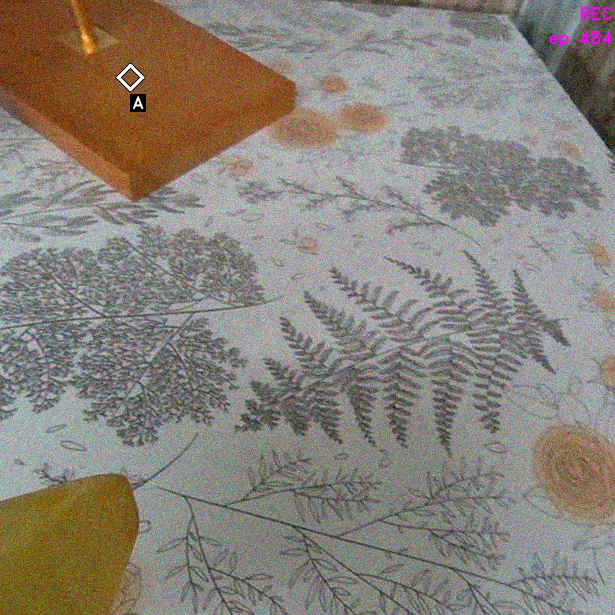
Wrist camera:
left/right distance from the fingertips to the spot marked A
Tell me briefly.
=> For the spot marked A: 13.6 centimetres to the left.
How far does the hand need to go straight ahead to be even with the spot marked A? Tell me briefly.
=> About 23.3 centimetres along the axis.
